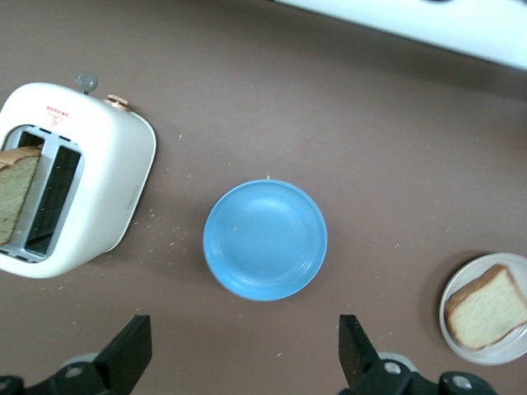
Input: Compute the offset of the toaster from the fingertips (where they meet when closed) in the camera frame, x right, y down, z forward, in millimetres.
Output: -177, -116, 189
